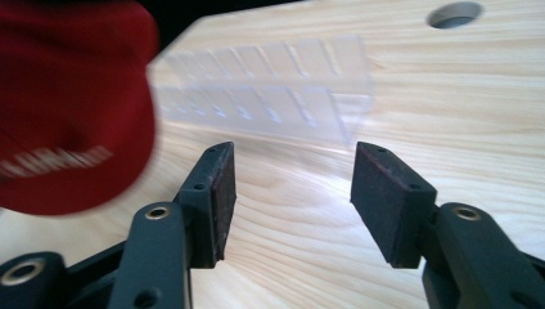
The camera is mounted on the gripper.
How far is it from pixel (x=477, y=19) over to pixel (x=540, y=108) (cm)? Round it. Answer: I'd say 13 centimetres.
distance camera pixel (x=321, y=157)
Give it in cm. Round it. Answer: 25 centimetres.
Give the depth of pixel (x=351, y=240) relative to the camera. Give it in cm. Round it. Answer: It's roughly 20 centimetres from the lens.
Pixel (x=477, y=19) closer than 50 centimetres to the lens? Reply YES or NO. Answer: YES
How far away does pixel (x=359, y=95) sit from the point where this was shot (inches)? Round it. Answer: It's roughly 11 inches from the lens.
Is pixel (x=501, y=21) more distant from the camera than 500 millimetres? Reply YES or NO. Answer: NO
